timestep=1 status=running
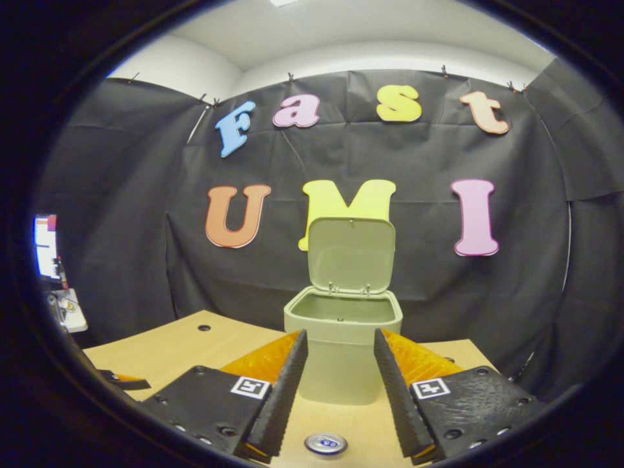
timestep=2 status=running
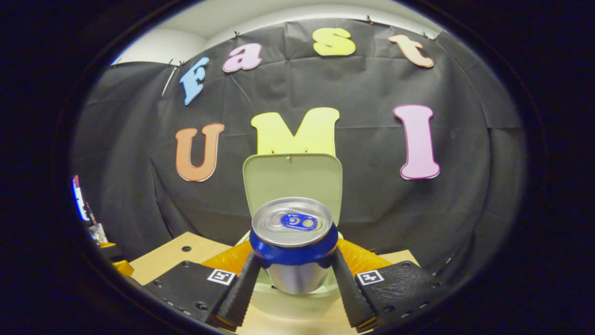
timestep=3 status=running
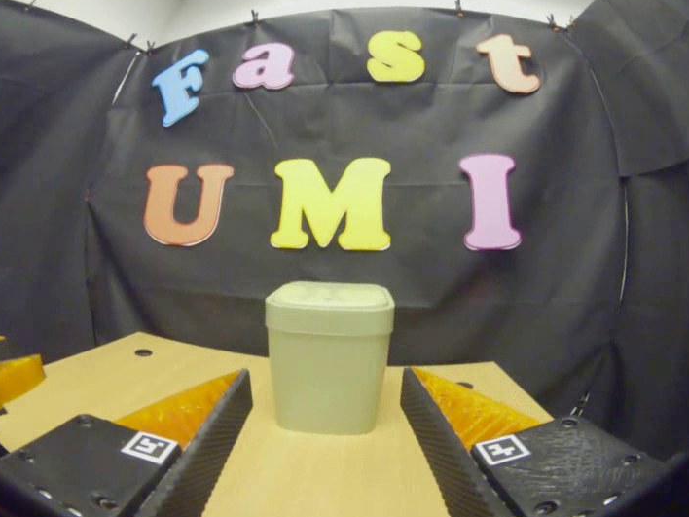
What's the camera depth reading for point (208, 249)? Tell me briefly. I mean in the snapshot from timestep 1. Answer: Depth: 863 millimetres.
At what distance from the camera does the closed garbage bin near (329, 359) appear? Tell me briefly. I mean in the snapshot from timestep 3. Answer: It's about 466 millimetres away.
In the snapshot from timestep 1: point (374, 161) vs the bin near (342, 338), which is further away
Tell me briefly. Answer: The more distant is point (374, 161).
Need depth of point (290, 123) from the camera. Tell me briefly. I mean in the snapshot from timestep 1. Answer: Depth: 840 millimetres.
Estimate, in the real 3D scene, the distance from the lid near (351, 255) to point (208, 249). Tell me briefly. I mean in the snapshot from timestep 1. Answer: ~689 millimetres
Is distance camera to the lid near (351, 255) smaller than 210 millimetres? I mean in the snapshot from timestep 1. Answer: no
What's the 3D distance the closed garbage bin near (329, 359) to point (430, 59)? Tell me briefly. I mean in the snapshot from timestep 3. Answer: ~1054 millimetres
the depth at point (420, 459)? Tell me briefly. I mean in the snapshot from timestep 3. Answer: The depth is 425 millimetres.
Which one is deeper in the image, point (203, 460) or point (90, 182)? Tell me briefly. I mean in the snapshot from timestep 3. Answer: Looks like point (90, 182).
